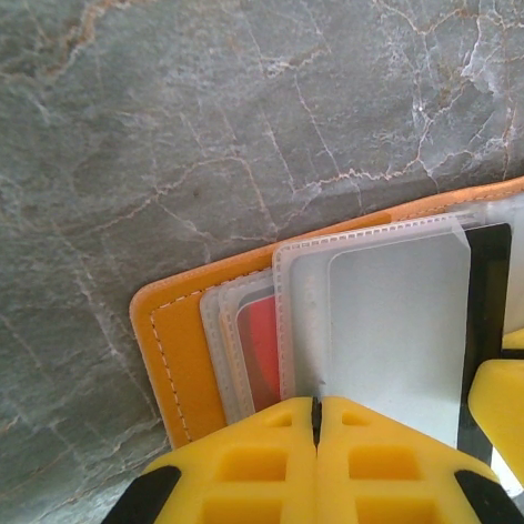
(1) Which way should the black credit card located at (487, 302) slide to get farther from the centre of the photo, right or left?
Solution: right
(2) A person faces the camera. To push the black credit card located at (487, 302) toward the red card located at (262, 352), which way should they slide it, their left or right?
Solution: right
